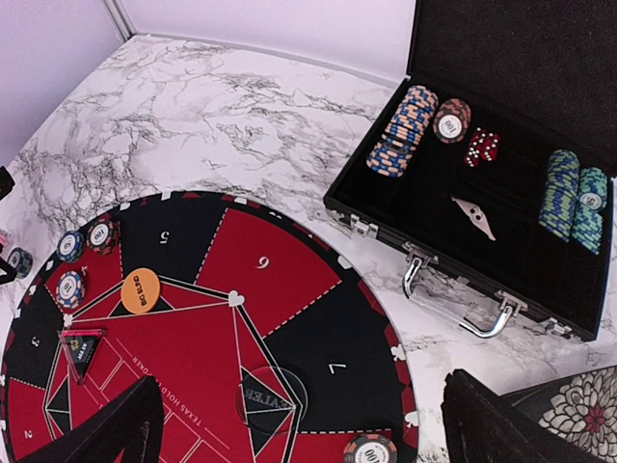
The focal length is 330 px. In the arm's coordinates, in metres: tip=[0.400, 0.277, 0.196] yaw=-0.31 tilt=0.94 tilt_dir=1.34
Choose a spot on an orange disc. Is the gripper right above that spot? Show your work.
Orange disc: at (142, 285)
Where the gripper would land: (325, 393)
Offset right in the image ≈ -0.183 m
Offset up in the image ≈ 0.099 m
Image right, in the arm's axes = (cos(yaw), sin(yaw)) = (cos(-0.31), sin(-0.31)) = (0.952, -0.305)
Image up, in the arm's axes = (-sin(yaw), cos(yaw)) = (0.305, 0.952)
Move = offset right × image right + offset up × image up = -0.183 × (0.952, -0.305) + 0.099 × (0.305, 0.952) = (-0.144, 0.150) m
Goal = tip + move = (0.400, 0.277) + (-0.144, 0.150) = (0.256, 0.427) m
Length of the move = √((-0.144)² + 0.150²) = 0.208 m
Lined up (within 0.02 m)? 0.208 ≥ 0.02, so no
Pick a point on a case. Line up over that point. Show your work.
Case: at (530, 63)
Where the gripper would land: (325, 393)
Offset right in the image ≈ 0.235 m
Offset up in the image ≈ 0.274 m
Image right, in the arm's axes = (cos(yaw), sin(yaw)) = (cos(-0.31), sin(-0.31)) = (0.952, -0.305)
Image up, in the arm's axes = (-sin(yaw), cos(yaw)) = (0.305, 0.952)
Move = offset right × image right + offset up × image up = 0.235 × (0.952, -0.305) + 0.274 × (0.305, 0.952) = (0.307, 0.189) m
Goal = tip + move = (0.400, 0.277) + (0.307, 0.189) = (0.707, 0.466) m
Length of the move = √(0.307² + 0.189²) = 0.361 m
Lined up before moving (within 0.02 m)? 0.361 ≥ 0.02, so no
